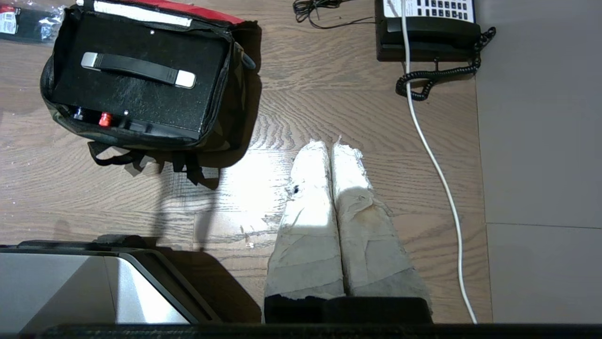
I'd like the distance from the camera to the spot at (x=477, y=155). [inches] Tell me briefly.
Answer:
The camera is 25.6 inches from the spot at (x=477, y=155).
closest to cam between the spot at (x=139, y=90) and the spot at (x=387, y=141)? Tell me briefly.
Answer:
The spot at (x=139, y=90) is nearer the lens.
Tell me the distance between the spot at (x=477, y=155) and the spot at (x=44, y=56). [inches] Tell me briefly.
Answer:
Somewhere around 39.2 inches.
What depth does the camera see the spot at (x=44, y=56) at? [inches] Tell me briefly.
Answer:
27.3 inches, roughly.
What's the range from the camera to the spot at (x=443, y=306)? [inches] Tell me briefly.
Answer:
About 23.9 inches.
